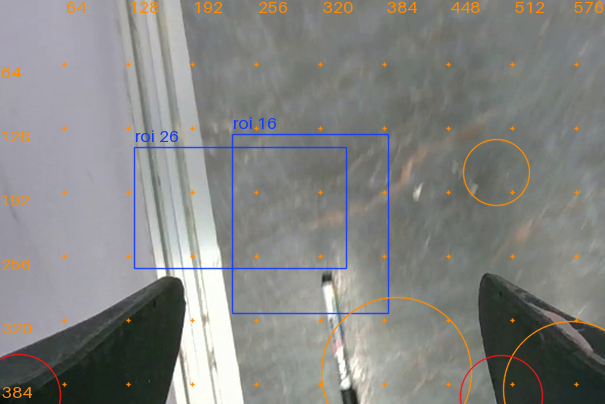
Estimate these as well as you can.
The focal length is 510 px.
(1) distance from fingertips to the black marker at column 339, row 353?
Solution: about 320 mm
